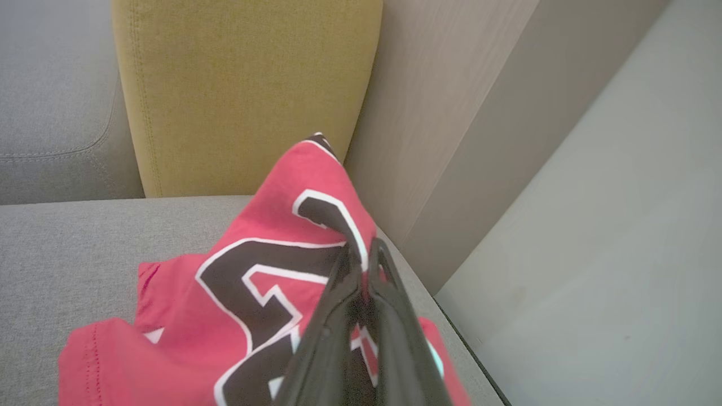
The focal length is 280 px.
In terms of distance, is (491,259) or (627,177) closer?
(627,177)

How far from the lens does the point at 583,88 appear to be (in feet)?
1.150

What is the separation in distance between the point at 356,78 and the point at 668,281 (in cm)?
48.7

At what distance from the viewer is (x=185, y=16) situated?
26.2cm

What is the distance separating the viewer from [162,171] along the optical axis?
371mm

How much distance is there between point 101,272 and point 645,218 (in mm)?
598

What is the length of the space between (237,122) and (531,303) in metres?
0.544

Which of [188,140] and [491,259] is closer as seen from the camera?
[188,140]

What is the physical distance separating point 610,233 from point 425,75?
34.5 centimetres

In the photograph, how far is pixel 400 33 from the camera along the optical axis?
1.242 ft

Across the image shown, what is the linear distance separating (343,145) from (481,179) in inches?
8.59

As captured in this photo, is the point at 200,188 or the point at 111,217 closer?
the point at 111,217

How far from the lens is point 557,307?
448 mm

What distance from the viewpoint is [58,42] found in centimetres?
50.1

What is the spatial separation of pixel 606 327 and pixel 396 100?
1.486 feet

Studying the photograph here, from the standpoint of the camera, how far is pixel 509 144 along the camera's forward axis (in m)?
0.360

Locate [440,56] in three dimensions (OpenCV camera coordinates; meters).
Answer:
(0.096, -0.207, 0.335)

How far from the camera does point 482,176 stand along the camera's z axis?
0.383 m

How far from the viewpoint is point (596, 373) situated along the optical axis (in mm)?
404

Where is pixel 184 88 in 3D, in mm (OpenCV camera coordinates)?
(-198, -153, 304)

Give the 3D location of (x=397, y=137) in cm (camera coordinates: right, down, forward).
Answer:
(5.3, -13.1, 41.2)

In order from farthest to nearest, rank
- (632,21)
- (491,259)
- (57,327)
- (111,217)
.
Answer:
(491,259)
(632,21)
(111,217)
(57,327)

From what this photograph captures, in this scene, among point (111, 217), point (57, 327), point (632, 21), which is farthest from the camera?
point (632, 21)
